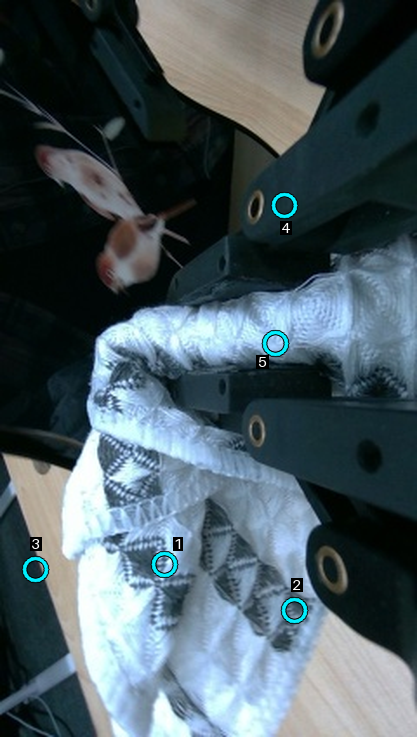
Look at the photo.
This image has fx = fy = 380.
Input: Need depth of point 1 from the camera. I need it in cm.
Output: Approximately 9.5 centimetres.
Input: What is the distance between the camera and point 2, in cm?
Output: Somewhere near 10.7 centimetres.
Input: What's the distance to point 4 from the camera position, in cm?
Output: 6.8 centimetres, roughly.
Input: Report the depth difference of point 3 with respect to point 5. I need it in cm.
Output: That's about 156.1 centimetres.
